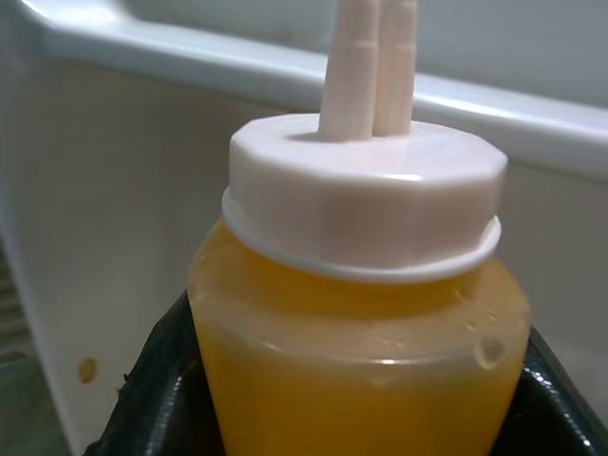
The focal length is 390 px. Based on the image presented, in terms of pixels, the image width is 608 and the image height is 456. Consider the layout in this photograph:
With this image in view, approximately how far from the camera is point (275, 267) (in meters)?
0.057

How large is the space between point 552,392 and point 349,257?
37 millimetres

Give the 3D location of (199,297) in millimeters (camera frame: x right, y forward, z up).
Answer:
(-16, 61, -12)

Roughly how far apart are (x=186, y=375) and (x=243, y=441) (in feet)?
0.042

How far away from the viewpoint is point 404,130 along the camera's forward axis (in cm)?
6.5

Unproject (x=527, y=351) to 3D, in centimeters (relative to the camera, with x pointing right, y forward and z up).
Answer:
(3.5, 6.1, -2.0)

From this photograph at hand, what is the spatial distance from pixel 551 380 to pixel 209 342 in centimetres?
5.2

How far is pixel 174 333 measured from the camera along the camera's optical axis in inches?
2.42

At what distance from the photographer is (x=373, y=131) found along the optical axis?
0.207 ft

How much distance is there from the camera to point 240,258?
61 mm

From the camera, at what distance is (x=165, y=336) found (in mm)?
62

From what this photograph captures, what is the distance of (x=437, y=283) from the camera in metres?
0.057

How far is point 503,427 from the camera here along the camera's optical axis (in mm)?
61

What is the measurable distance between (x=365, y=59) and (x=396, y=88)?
0.033 ft
